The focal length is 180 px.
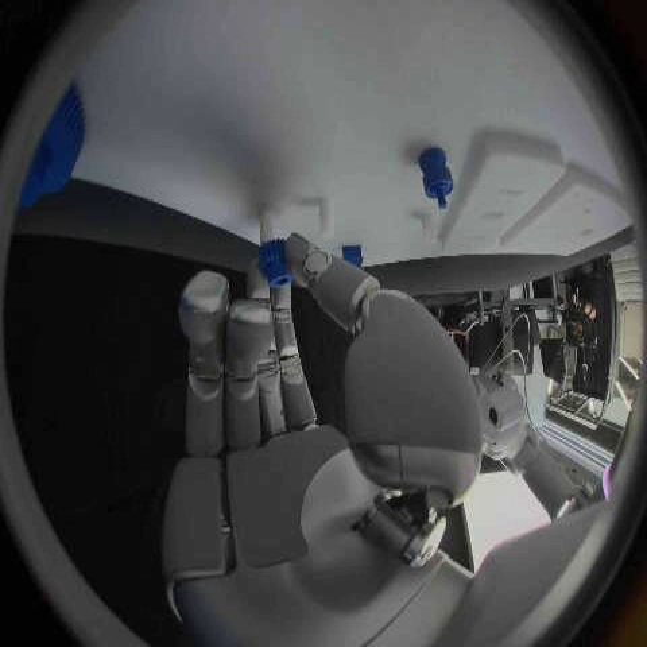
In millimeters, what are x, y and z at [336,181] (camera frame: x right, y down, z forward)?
(10, -62, 90)

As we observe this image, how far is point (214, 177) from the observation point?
75 mm

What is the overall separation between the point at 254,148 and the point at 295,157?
0.064 feet

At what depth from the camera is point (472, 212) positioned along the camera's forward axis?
0.088 meters

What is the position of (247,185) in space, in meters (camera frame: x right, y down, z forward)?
(-0.039, -0.060, 0.086)

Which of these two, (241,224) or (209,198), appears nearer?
(209,198)

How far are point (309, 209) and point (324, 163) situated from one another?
0.040 meters

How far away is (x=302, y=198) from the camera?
0.104 m

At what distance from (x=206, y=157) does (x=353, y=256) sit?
140 millimetres

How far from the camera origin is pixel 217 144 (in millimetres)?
57

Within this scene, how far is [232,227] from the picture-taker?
124 mm

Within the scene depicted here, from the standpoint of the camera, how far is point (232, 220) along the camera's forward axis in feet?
0.380

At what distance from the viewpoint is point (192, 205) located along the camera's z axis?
90 millimetres

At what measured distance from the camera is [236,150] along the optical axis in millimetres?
63

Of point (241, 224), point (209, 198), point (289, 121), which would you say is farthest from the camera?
point (241, 224)

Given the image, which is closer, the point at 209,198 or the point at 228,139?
the point at 228,139

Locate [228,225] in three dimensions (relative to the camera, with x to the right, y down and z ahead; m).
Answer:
(-0.068, -0.059, 0.122)

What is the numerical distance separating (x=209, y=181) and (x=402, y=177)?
0.342ft

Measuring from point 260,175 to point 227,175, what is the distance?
0.018 meters

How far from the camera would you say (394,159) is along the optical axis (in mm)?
71

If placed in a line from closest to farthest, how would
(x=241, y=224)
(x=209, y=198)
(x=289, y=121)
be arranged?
(x=289, y=121)
(x=209, y=198)
(x=241, y=224)

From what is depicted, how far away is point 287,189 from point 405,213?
0.085 m

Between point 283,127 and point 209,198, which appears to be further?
point 209,198
